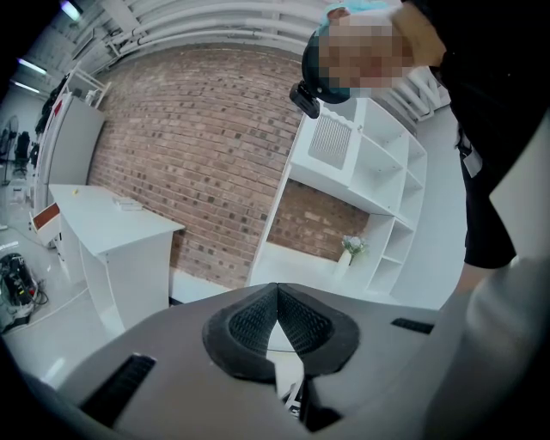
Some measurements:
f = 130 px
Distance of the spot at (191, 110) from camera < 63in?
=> yes
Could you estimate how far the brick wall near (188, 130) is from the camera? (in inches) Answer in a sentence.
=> Its depth is about 28in.
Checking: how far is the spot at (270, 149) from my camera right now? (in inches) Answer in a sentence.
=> It's roughly 31in from the lens.
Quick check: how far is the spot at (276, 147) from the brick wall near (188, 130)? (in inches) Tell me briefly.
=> About 26in.
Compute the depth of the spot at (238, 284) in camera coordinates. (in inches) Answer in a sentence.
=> The camera is 35in from the spot at (238, 284).
